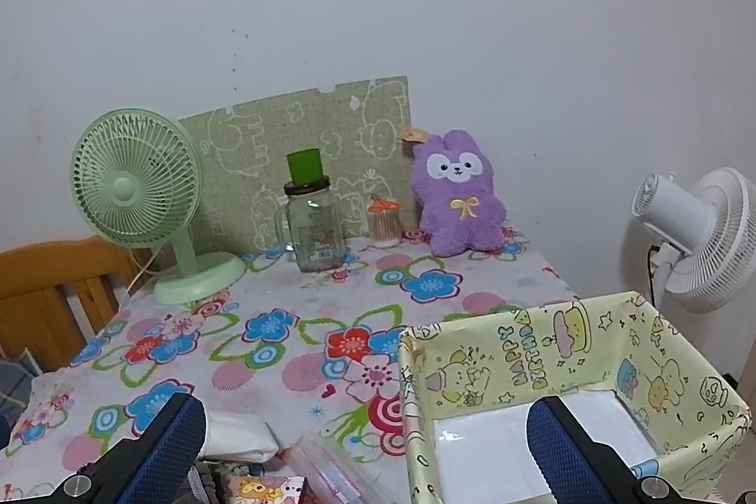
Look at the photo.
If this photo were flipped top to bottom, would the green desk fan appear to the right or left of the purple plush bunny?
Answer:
left
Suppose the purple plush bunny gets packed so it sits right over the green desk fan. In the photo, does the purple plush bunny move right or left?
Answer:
left
